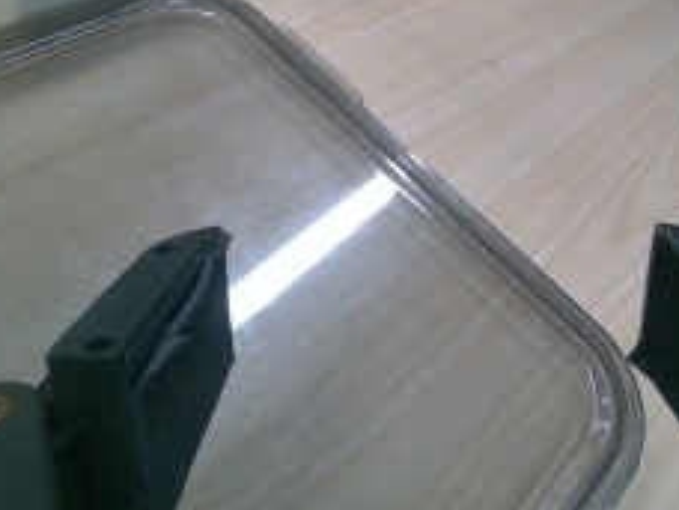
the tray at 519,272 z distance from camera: 19.0 centimetres
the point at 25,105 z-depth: 18.1 centimetres
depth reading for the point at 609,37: 27.1 centimetres
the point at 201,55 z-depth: 20.6 centimetres
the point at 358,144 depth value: 20.3 centimetres
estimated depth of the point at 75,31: 19.8 centimetres
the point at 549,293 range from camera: 18.8 centimetres
